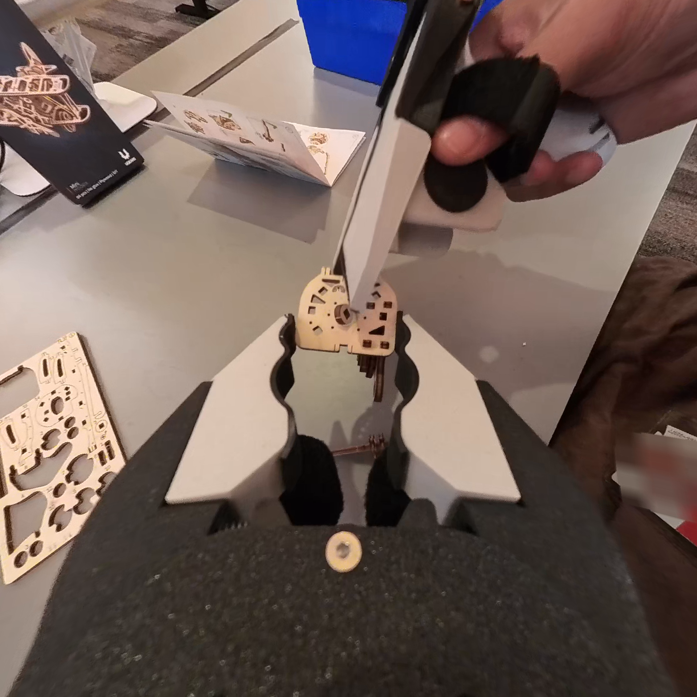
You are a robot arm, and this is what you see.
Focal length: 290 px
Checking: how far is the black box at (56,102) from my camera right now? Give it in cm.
roughly 29.3 cm
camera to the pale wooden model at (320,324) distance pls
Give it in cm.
roughly 13.2 cm
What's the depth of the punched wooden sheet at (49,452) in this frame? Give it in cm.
roughly 22.0 cm
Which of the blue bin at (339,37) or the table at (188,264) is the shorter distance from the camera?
the table
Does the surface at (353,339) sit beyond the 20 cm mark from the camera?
no
